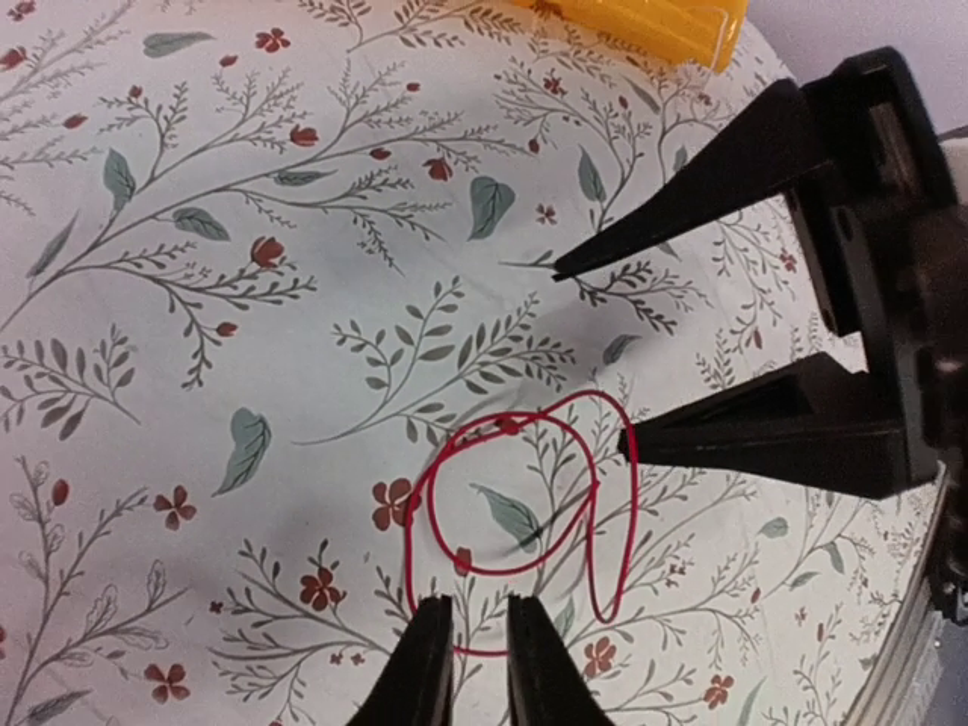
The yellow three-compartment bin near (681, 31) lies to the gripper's right.
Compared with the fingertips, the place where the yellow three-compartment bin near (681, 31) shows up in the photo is higher.
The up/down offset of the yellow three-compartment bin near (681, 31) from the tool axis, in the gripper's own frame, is 6.2 in up.
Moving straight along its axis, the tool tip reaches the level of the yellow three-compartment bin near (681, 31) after 10.0 in.
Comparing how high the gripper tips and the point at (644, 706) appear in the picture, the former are higher.
